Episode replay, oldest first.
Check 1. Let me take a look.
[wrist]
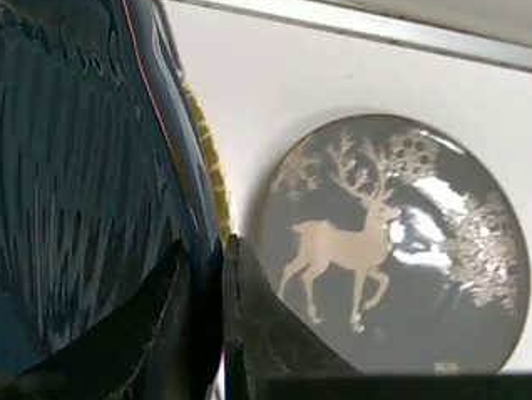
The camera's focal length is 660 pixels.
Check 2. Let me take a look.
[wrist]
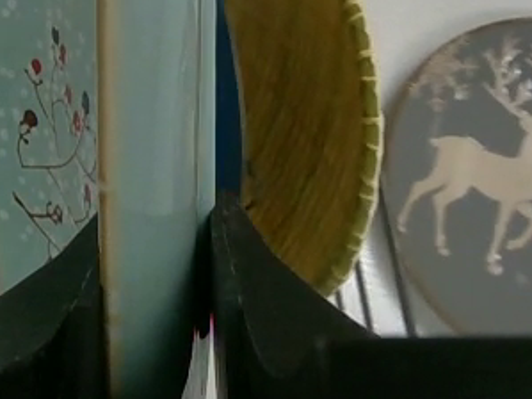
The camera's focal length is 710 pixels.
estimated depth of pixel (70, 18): 17 centimetres.
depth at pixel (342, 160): 29 centimetres.
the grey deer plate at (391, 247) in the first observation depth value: 50 centimetres.
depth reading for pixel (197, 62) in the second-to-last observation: 50 centimetres.
